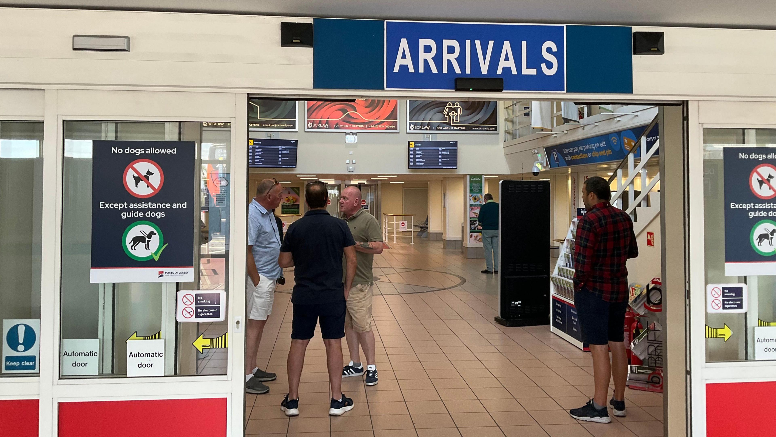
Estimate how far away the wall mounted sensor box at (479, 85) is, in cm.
245.9
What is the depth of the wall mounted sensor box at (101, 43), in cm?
229.3
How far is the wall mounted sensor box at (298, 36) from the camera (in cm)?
236.9
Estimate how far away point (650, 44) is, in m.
2.510
